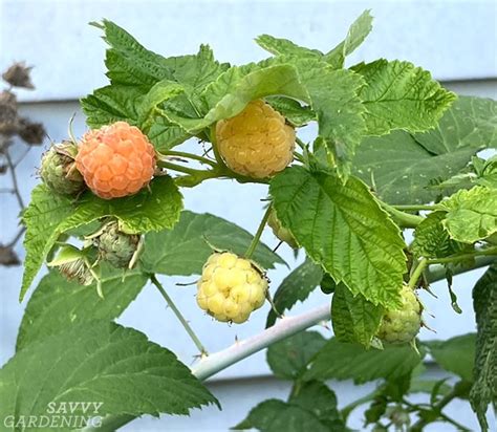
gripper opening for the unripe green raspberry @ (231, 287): 18 mm
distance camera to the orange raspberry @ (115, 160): 330 mm
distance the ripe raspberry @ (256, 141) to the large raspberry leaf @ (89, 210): 47 mm
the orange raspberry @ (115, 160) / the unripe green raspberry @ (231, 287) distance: 47 mm
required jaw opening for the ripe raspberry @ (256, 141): 20 mm
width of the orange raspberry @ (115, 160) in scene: 19 mm
